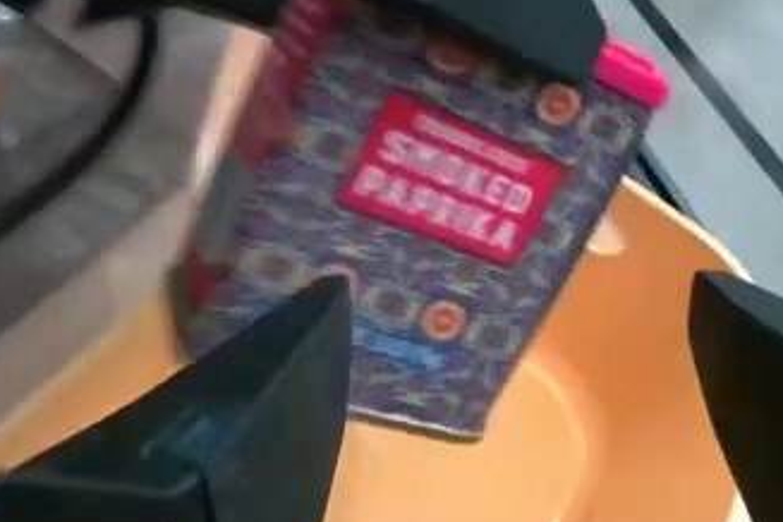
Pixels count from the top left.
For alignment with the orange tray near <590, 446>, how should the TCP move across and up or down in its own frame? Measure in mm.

right 35 mm, down 113 mm

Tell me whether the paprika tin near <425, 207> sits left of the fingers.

yes

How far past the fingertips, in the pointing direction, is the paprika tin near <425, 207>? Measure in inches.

1.0 in

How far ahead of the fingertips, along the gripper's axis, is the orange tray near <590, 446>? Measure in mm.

109 mm

